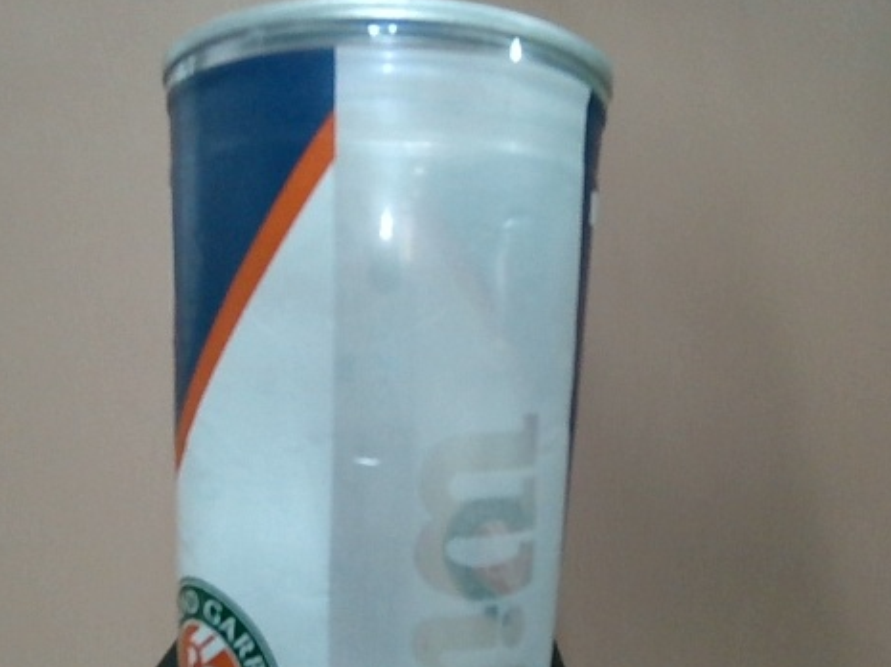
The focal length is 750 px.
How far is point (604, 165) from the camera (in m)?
0.385
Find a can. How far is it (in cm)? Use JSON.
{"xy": [386, 152], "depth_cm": 9.2}
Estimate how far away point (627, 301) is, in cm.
35.6
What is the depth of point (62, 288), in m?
0.349
